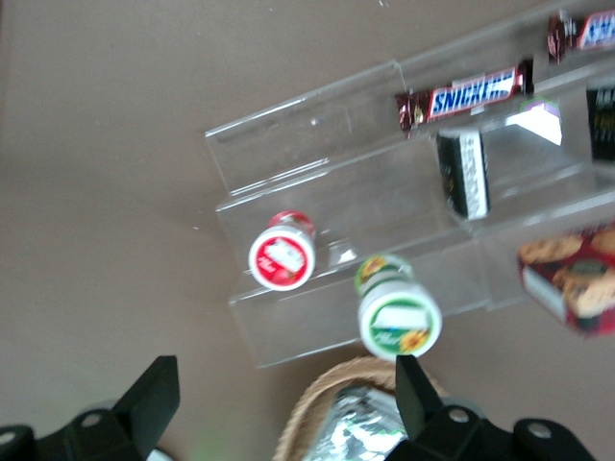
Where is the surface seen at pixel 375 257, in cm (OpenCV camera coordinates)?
(5.6, 2.4, 32.7)

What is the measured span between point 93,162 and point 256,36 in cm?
25.7

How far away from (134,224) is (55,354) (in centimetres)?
25.3

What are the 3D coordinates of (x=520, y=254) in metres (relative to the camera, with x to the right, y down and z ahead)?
(0.175, 0.019, 0.310)

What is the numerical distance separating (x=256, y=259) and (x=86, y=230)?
0.32 metres

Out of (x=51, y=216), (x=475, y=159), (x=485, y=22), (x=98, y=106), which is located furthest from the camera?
(x=51, y=216)

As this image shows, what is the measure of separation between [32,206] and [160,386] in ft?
1.62

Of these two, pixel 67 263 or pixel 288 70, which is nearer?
pixel 288 70

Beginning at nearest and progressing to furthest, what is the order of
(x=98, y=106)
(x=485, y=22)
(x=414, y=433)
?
1. (x=414, y=433)
2. (x=485, y=22)
3. (x=98, y=106)

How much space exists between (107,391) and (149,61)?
480 mm

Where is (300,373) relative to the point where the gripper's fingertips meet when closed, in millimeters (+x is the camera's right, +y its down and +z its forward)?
(-7, 154, 384)

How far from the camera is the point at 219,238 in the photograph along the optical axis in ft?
1.60

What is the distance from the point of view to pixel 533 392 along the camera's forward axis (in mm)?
531

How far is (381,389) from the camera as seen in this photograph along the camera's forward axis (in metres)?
0.49

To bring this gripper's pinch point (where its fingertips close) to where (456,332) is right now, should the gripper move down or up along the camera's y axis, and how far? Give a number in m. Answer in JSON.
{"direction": "down", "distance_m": 0.088}

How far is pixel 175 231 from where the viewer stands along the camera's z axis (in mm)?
488

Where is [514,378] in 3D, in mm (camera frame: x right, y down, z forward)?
(291, 212, 526)

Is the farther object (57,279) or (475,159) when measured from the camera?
(57,279)

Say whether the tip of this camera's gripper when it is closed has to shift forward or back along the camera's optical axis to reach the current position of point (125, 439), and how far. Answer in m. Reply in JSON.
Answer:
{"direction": "back", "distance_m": 0.071}

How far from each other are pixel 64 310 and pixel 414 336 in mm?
508

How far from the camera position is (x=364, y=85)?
16.90 inches

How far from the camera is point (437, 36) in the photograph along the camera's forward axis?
0.41 metres

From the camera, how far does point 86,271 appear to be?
20.06 inches

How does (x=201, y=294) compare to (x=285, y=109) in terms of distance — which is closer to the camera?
(x=285, y=109)

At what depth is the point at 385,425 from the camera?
47.0 centimetres

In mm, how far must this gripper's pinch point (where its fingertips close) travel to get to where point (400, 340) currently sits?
126

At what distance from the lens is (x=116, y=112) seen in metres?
0.45
